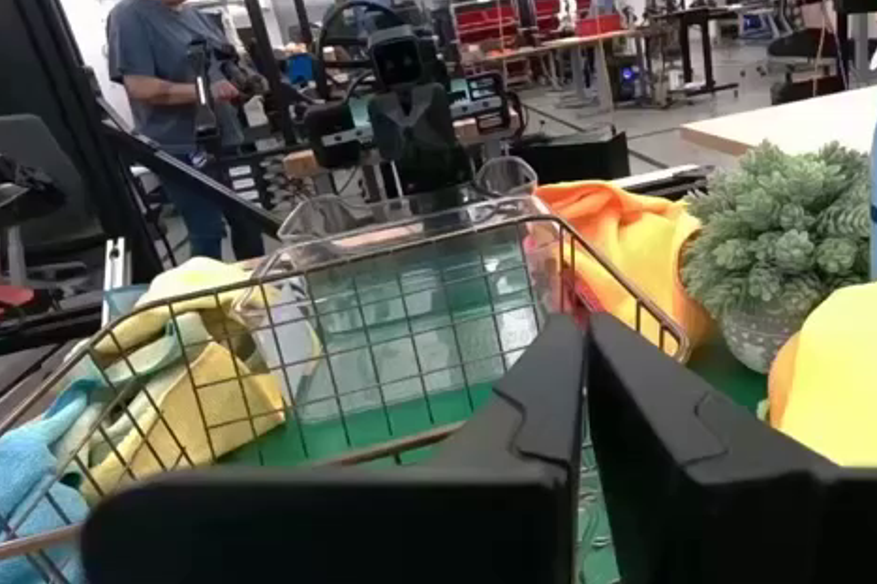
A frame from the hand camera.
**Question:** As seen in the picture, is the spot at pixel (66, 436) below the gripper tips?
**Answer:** yes

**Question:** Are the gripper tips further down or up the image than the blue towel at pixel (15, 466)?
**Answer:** up

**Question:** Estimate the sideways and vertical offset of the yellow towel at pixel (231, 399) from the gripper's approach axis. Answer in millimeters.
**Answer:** left by 207 mm / down by 185 mm

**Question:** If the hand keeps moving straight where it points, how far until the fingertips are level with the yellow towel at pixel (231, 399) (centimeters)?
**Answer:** approx. 25.2 cm

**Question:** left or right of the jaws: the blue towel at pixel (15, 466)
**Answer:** left

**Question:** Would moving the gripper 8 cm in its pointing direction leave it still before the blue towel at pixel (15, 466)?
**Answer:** yes

